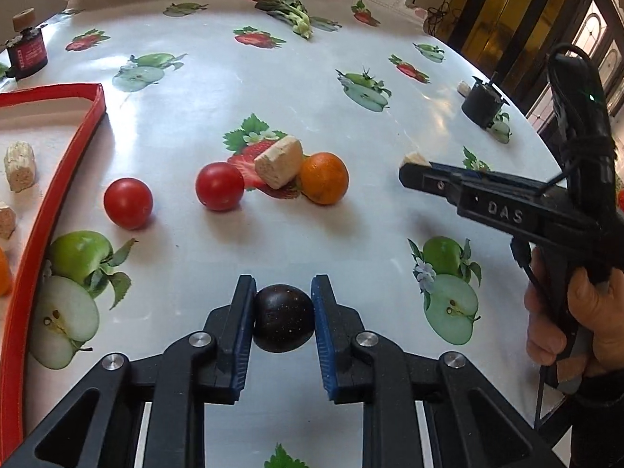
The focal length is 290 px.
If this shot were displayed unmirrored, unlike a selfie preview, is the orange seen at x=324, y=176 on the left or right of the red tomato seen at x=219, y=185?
Right
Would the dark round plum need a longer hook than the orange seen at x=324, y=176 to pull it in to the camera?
No
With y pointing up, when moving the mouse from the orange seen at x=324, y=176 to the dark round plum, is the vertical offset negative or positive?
Negative
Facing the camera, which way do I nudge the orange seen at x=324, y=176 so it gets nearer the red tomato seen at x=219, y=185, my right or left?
Right
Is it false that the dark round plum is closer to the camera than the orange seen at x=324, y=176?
No
